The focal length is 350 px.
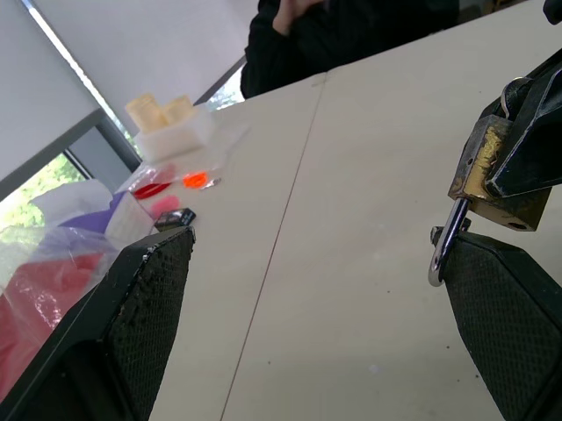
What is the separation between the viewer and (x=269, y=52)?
0.843 meters

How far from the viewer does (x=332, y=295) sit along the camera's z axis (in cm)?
24.8

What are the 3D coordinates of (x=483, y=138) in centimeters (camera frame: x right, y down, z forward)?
(5.2, -1.9, 8.9)

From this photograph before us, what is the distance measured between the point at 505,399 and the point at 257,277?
233 millimetres

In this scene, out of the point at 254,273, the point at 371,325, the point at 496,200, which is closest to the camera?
the point at 496,200

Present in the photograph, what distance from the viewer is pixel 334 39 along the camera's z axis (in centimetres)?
88.7

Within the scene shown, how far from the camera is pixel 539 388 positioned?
0.061 metres

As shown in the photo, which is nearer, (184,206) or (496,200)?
(496,200)

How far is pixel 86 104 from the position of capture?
0.812 m

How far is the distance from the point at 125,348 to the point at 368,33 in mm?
933

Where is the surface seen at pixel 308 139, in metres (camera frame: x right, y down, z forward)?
(0.037, -0.097, 0.460)

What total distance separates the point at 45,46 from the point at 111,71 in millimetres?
147

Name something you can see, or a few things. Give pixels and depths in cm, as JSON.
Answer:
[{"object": "small brass padlock", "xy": [480, 167], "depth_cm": 8.7}]

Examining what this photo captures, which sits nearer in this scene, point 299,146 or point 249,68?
point 299,146

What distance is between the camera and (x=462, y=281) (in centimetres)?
8.6

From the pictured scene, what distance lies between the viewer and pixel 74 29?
82.1cm

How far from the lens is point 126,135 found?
0.896 metres

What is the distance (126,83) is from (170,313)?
3.229 ft
